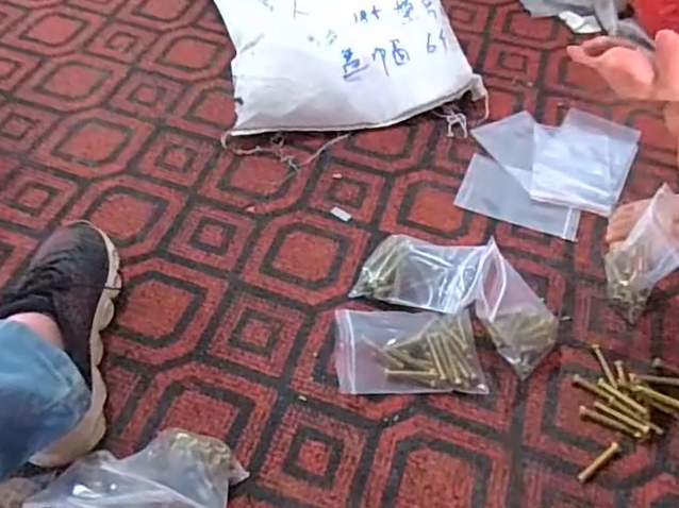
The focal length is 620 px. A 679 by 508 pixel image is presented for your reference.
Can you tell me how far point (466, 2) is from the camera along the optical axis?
1084 millimetres

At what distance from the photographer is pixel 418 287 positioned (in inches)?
25.47

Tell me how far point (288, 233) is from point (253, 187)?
0.09 m

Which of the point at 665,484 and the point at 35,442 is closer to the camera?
the point at 35,442

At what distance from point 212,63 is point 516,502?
72.5 cm

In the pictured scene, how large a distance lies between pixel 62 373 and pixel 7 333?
0.05m

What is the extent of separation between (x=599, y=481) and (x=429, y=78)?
548mm

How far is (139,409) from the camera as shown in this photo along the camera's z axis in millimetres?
604

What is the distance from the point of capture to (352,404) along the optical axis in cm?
61.1

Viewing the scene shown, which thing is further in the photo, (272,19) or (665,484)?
(272,19)

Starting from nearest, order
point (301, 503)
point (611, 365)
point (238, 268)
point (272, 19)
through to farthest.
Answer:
point (301, 503) → point (611, 365) → point (238, 268) → point (272, 19)

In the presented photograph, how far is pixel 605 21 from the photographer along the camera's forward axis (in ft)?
3.30

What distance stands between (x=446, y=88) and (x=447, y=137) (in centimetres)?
7.1

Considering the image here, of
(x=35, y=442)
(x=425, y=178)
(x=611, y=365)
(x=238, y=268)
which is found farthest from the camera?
(x=425, y=178)

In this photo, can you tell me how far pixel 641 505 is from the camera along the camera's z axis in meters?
0.56

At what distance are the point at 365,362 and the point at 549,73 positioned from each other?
1.914ft

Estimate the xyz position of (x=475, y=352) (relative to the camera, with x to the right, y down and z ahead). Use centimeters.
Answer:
(14.1, 10.2, 64.8)

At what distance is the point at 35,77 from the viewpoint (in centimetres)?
90.1

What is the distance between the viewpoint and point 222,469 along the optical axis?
0.55 meters

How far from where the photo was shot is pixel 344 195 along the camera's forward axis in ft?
2.59

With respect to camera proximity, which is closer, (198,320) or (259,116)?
(198,320)

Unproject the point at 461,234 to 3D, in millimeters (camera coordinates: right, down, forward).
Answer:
(149, -24, 760)

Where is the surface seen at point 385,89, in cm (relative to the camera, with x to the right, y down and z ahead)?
(6.3, -22.3, 84.4)
